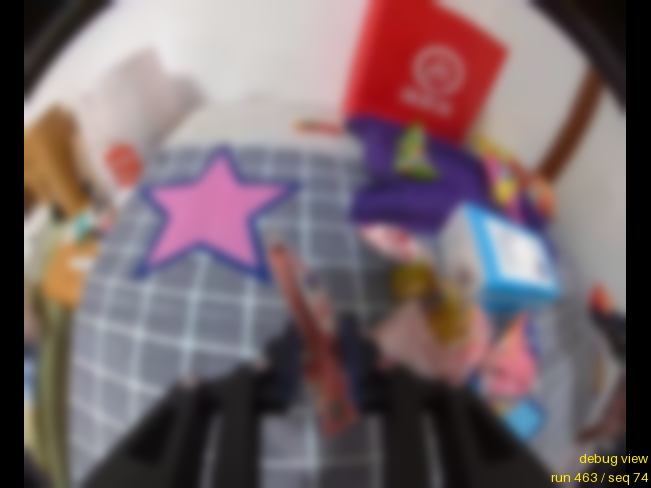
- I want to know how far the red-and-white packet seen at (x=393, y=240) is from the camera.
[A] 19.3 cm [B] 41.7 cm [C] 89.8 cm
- [A]
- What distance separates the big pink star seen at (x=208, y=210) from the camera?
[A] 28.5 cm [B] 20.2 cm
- [B]
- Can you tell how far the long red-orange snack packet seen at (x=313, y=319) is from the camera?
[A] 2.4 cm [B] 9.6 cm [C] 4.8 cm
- [B]
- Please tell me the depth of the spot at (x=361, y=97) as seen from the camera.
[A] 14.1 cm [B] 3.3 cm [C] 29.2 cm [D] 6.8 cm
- [C]
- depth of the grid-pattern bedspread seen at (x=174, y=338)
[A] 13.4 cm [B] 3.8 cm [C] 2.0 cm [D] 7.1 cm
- [A]
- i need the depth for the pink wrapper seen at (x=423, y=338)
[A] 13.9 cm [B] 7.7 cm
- [A]
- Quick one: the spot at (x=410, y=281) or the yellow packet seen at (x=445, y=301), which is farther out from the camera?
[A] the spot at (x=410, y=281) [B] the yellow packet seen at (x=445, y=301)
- [A]
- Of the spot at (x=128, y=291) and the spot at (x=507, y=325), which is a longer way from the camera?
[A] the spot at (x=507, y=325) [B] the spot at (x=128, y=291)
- [A]
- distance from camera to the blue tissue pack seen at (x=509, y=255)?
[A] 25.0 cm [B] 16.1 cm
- [B]
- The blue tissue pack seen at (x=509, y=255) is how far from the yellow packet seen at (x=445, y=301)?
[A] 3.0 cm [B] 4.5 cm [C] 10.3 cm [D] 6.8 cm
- [C]
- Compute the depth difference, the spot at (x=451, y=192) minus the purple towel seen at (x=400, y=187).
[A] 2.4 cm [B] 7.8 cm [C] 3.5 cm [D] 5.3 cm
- [B]
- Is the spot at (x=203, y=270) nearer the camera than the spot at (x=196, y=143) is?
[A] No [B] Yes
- [B]
